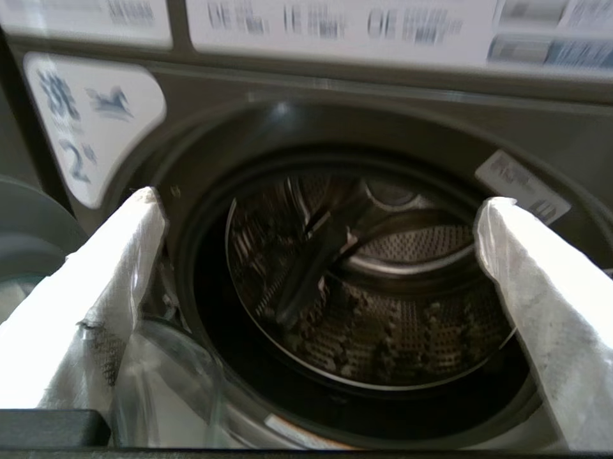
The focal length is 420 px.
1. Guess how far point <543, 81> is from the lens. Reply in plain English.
The photo places point <543, 81> at a depth of 22.5cm.
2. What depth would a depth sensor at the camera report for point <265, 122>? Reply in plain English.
In camera coordinates, point <265, 122> has a depth of 29.6cm.
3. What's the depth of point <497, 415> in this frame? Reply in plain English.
In this image, the depth of point <497, 415> is roughly 46.6cm.
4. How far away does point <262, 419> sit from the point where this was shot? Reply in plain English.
The depth of point <262, 419> is 59.9cm.
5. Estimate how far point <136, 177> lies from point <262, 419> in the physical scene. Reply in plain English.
The real-world distance between point <262, 419> and point <136, 177> is approximately 41.3cm.
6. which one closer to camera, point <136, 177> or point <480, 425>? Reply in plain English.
Measured from the camera, the closer of point <136, 177> and point <480, 425> is point <136, 177>.
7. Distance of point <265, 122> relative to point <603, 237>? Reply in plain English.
The estimated distance from point <265, 122> to point <603, 237> is 23.5cm.
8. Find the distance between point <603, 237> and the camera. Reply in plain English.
From the lens, point <603, 237> is about 27.3cm away.
